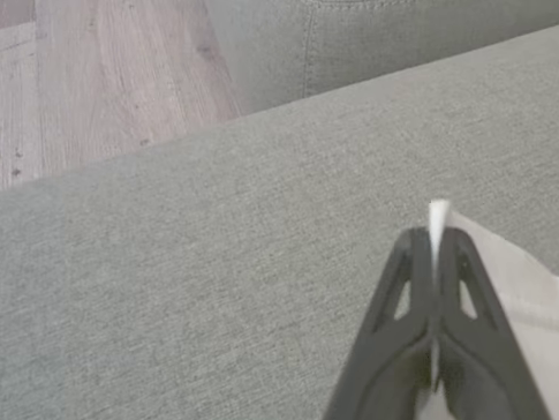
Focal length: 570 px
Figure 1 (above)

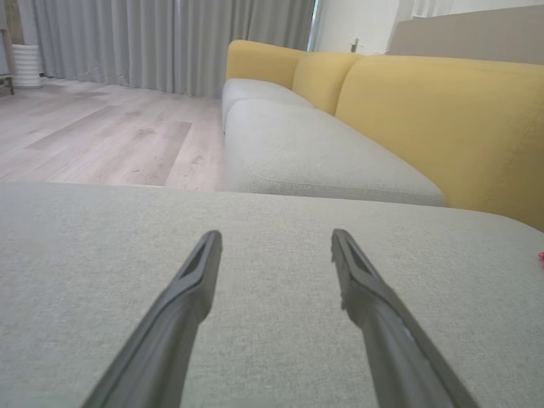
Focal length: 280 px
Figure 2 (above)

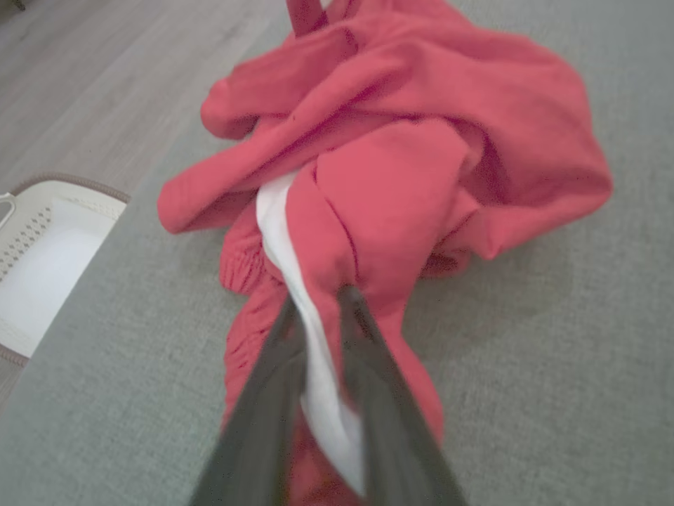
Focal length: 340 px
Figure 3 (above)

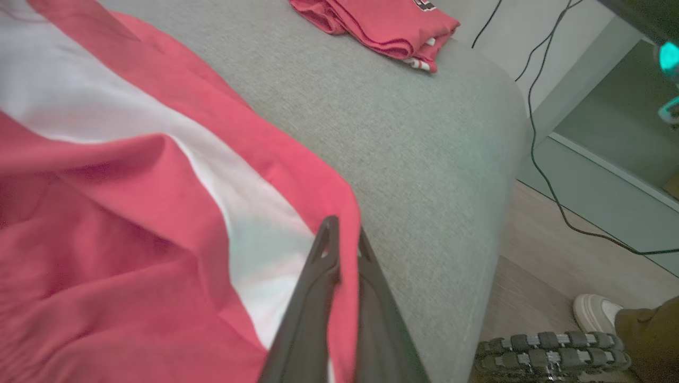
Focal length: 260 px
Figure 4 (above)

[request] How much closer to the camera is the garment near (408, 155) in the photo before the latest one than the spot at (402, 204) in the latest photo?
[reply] 56 millimetres
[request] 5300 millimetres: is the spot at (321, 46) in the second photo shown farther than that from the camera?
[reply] nope
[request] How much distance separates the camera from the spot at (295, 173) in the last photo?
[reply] 120 millimetres
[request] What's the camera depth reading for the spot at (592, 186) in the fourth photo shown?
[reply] 702 millimetres
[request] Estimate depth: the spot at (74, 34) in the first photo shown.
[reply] 1011 millimetres
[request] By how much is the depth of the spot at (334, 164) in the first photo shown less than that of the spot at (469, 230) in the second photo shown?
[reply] 166 millimetres
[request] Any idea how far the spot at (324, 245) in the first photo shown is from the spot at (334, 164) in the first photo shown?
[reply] 49 millimetres
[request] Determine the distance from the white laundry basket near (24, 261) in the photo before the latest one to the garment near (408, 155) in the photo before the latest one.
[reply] 675 millimetres
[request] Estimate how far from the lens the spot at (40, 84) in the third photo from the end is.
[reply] 2645 millimetres
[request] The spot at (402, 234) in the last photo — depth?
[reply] 158 millimetres
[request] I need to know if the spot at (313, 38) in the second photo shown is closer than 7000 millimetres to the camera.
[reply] yep
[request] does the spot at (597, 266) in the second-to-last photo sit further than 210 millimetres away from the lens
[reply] nope
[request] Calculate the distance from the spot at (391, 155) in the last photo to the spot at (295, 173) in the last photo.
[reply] 91 millimetres
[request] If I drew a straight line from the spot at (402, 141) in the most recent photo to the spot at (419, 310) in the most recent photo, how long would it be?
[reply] 121 millimetres
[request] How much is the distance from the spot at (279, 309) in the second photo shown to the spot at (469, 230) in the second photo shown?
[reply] 380 millimetres
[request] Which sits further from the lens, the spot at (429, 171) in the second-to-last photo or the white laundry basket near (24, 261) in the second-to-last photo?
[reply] the white laundry basket near (24, 261) in the second-to-last photo
